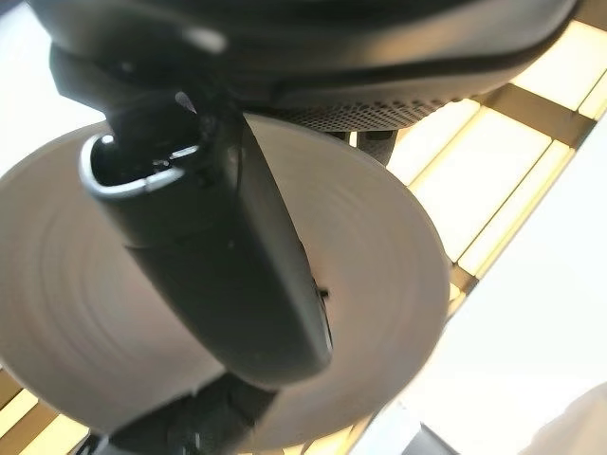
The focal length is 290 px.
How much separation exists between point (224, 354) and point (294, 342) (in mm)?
19

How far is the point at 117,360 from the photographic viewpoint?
160 mm

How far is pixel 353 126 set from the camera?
0.08 m

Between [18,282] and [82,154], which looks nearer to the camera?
[82,154]

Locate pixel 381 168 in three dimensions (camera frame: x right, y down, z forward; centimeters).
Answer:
(2.9, -2.6, 10.6)

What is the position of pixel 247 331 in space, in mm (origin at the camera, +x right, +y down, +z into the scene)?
(-14, 23, 71)

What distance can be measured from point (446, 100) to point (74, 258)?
0.15 metres

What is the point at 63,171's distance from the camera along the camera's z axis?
0.10 metres

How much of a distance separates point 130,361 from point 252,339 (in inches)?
5.12

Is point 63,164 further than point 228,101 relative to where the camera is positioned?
Yes

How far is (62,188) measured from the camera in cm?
10.5

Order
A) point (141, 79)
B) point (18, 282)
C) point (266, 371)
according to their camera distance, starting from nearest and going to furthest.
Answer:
1. point (141, 79)
2. point (266, 371)
3. point (18, 282)

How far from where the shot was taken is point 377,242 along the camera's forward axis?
0.439 ft

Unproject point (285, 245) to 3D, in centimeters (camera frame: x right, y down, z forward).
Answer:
(-0.4, 0.2, 6.6)

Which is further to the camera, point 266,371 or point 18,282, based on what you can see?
point 18,282

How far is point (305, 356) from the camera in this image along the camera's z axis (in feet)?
0.27

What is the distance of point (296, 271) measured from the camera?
7.0 centimetres

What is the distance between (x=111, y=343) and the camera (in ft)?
0.50

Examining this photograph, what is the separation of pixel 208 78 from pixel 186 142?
1.3 centimetres

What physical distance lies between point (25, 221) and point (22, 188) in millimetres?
19

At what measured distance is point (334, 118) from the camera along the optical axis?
7.6 centimetres

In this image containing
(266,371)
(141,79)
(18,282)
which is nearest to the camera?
(141,79)

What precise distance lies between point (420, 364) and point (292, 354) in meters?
0.11
